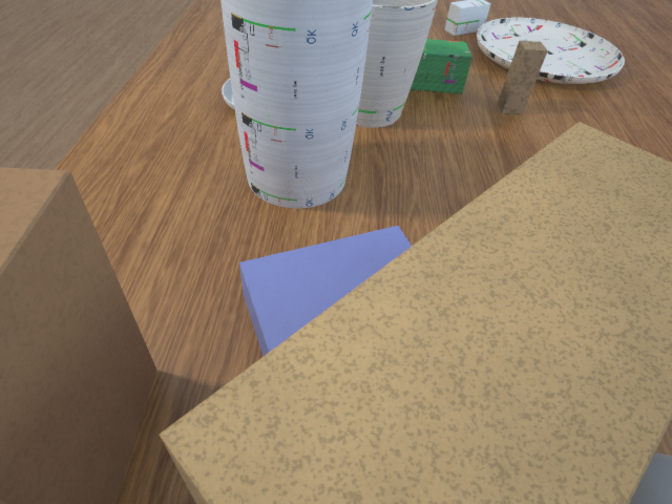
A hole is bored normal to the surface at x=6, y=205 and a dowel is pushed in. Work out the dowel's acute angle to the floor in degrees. 90
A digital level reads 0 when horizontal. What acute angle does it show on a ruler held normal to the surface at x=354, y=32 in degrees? 1
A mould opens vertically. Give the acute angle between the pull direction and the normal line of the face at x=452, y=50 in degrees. 2
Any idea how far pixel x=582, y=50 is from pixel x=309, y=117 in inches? 19
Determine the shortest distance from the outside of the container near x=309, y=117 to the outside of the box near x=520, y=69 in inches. 8
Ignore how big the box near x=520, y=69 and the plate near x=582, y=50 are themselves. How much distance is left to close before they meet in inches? 2
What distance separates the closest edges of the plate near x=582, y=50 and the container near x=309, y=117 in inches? 11
